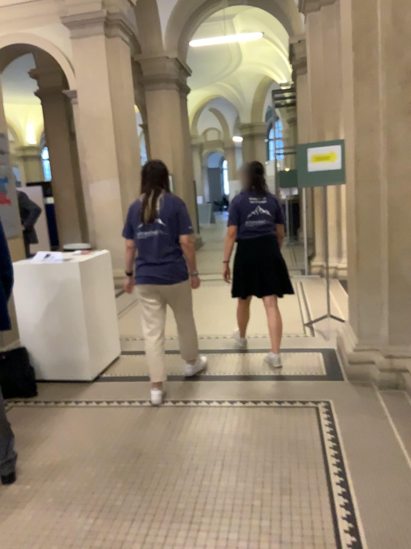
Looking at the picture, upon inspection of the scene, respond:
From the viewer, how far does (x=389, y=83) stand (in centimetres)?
296

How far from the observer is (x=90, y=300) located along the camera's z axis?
12.0ft

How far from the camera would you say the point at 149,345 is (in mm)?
3260

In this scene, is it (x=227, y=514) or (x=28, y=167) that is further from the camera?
(x=28, y=167)

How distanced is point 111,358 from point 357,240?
2247mm

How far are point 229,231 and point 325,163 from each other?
1217 mm

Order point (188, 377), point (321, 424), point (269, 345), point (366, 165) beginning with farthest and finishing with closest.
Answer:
point (269, 345) → point (188, 377) → point (366, 165) → point (321, 424)

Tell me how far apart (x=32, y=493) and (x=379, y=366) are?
232 centimetres

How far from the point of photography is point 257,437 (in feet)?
8.82

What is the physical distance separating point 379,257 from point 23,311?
9.04ft

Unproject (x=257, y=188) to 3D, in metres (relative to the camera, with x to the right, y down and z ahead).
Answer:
(0.42, -0.65, 3.74)

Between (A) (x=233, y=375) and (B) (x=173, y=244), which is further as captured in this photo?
(A) (x=233, y=375)

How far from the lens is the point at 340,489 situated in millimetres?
2182

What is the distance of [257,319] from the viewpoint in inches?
193

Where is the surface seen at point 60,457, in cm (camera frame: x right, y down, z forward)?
(-83, 107, 263)

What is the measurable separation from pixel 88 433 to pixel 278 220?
7.23 feet

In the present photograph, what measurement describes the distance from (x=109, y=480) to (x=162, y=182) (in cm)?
191

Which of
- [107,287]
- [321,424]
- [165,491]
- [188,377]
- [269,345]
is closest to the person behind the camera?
[165,491]

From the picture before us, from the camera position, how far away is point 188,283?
3.31 meters

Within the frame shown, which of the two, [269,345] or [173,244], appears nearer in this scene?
[173,244]

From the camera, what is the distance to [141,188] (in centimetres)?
331

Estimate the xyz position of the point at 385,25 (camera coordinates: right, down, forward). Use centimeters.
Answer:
(116, -156, 296)

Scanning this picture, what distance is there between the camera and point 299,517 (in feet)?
6.63
